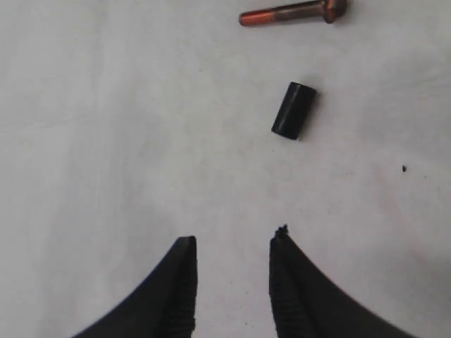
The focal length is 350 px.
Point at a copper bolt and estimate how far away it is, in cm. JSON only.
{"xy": [292, 13], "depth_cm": 21.8}
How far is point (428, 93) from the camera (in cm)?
18.6
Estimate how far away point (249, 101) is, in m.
0.24
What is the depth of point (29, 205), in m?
0.38
